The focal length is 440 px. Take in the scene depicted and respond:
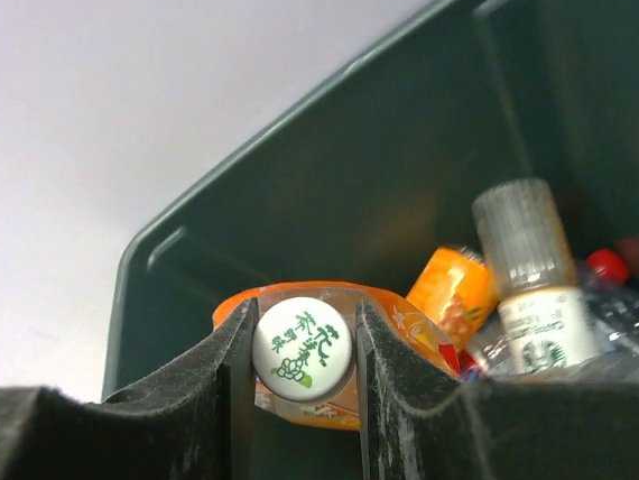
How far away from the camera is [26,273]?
12.04 inches

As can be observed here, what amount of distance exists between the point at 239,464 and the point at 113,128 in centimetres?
21.5

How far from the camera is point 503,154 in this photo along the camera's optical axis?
0.990ft

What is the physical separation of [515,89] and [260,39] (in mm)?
154

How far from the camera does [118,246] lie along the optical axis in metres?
0.308

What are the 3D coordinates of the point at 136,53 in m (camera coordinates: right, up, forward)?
(-0.094, 0.096, 0.230)

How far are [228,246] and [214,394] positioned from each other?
0.234 meters

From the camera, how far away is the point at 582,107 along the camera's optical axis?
25.5cm

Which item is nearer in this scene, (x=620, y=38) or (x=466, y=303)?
(x=620, y=38)

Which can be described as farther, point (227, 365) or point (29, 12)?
point (29, 12)

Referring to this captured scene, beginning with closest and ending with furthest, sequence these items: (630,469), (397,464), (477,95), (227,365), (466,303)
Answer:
(630,469)
(397,464)
(227,365)
(477,95)
(466,303)

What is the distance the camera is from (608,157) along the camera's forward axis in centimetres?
26.7

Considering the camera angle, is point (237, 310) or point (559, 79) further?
point (559, 79)

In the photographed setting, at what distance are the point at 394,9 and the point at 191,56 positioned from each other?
113 mm

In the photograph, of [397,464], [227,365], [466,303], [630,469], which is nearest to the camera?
[630,469]

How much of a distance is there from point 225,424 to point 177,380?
1.5 centimetres

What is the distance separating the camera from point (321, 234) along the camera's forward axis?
321 mm

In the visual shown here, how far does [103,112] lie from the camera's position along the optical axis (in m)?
0.247

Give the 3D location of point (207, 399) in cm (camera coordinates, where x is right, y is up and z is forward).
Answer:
(-2.0, -2.9, 7.8)

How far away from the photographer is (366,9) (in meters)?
0.239

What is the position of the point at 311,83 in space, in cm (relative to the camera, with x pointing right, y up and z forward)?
(-0.5, 9.2, 26.1)

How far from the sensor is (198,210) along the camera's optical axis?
0.288 metres

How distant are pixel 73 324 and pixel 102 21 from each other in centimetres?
23.6
